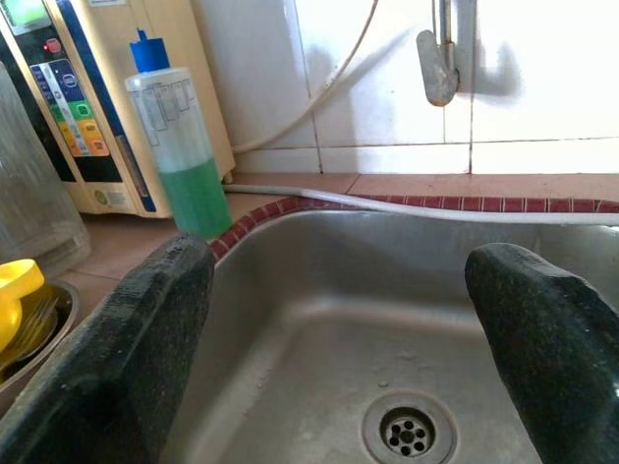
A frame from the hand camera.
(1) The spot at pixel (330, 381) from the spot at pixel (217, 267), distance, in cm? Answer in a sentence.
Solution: The spot at pixel (217, 267) lies at a distance from the spot at pixel (330, 381) of about 17.5 centimeters.
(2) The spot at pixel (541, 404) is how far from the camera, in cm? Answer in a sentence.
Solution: In this image, the depth of the spot at pixel (541, 404) is roughly 7.3 centimeters.
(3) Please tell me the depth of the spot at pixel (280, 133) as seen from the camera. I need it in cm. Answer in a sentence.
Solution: The spot at pixel (280, 133) appears at a camera distance of 52.5 centimeters.
